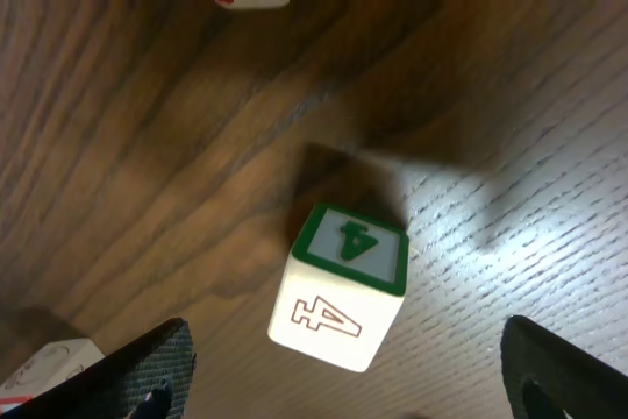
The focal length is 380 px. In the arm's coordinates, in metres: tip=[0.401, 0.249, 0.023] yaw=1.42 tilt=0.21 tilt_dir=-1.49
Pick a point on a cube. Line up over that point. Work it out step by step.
Cube: pixel (341, 292)
Going straight down, the gripper lands at: (343, 336)
Error right in the picture ≈ 0.000 m
Error up in the picture ≈ 0.015 m
Picture right, in the arm's axes = (cos(yaw), sin(yaw)) = (cos(1.42), sin(1.42)) = (0.150, 0.989)
Picture up, in the arm's axes = (-sin(yaw), cos(yaw)) = (-0.989, 0.150)
Move = error right × picture right + error up × picture up = 0.000 × (0.150, 0.989) + 0.015 × (-0.989, 0.150) = (-0.015, 0.002) m
New position = tip + move = (0.401, 0.249) + (-0.015, 0.002) = (0.386, 0.251) m
Distance to move = √((-0.015)² + 0.002²) = 0.015 m
Already lined up (within 0.02 m)? 0.015 < 0.02, so yes
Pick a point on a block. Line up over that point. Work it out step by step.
Block: pixel (64, 356)
Going straight down, the gripper lands at: (343, 336)
Error right in the picture ≈ -0.130 m
Error up in the picture ≈ -0.061 m
Picture right, in the arm's axes = (cos(yaw), sin(yaw)) = (cos(1.42), sin(1.42)) = (0.150, 0.989)
Picture up, in the arm's axes = (-sin(yaw), cos(yaw)) = (-0.989, 0.150)
Move = error right × picture right + error up × picture up = -0.130 × (0.150, 0.989) + (-0.061) × (-0.989, 0.150) = (0.041, -0.138) m
New position = tip + move = (0.401, 0.249) + (0.041, -0.138) = (0.442, 0.111) m
Distance to move = √(0.041² + (-0.138)²) = 0.144 m
Already lined up (within 0.02 m)? 0.144 ≥ 0.02, so no
